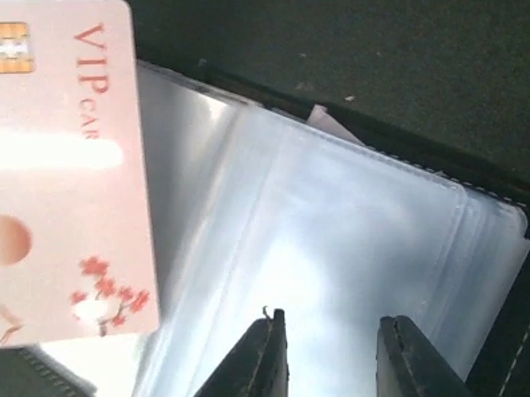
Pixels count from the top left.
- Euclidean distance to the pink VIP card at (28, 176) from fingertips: 8 cm.
